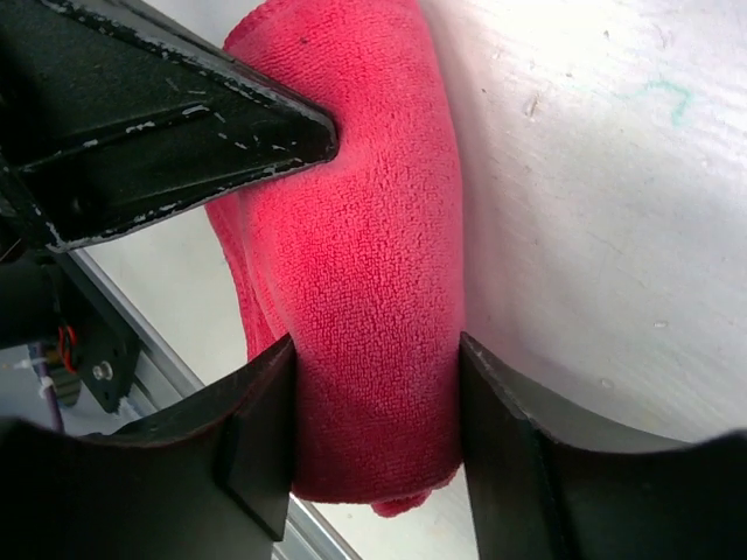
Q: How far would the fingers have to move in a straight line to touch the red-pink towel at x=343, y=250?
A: 0.038 m
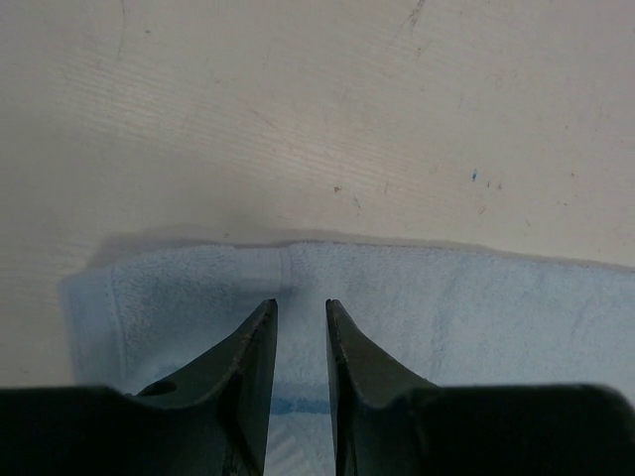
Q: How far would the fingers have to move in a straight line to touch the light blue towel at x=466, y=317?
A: 0.114 m
